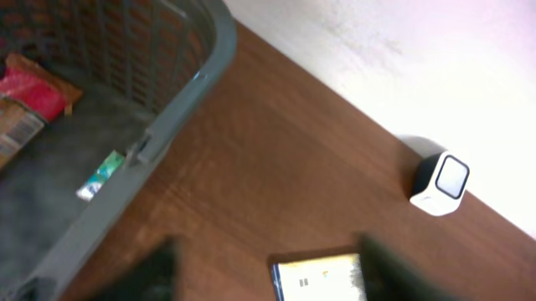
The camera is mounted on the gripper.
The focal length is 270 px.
The red pack at [33, 88] within 93 centimeters of the fingers' ends? Write 1 for yes and 0 for no. 1
